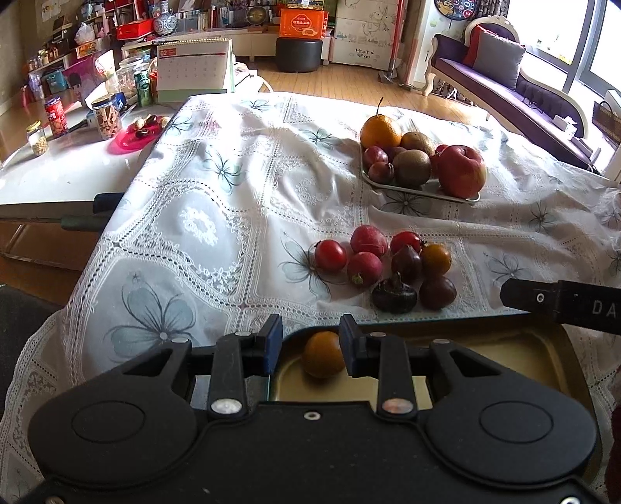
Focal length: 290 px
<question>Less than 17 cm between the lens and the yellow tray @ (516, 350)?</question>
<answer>No.</answer>
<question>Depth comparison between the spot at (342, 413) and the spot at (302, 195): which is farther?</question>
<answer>spot at (302, 195)</answer>
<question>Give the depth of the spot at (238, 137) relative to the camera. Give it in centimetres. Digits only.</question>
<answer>45.3</answer>
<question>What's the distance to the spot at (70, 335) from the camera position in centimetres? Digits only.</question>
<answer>14.6</answer>
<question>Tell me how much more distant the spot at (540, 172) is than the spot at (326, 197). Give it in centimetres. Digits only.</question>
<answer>8.2</answer>
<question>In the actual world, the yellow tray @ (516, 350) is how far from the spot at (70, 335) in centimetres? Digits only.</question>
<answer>40.7</answer>
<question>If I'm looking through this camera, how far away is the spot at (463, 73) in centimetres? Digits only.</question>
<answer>147.8</answer>
